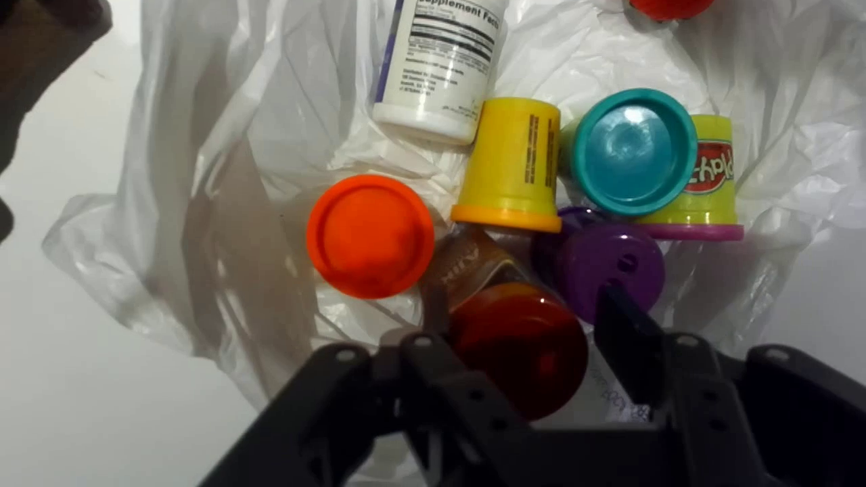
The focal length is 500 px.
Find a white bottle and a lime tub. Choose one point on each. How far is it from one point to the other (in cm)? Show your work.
White bottle: pixel (436, 111), depth ≈ 19.7 cm
Lime tub: pixel (704, 205), depth ≈ 21.7 cm
Offset in the image plane ≈ 12.2 cm
Depth offset = 21.7 - 19.7 = 2.0 cm
Distance = √(offset in the image plane² + depth offset²) = √(12.2² + 2.0²) = 12.4 cm
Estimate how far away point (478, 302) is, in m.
0.162
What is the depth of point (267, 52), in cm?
15.9
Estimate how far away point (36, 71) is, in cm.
21.8
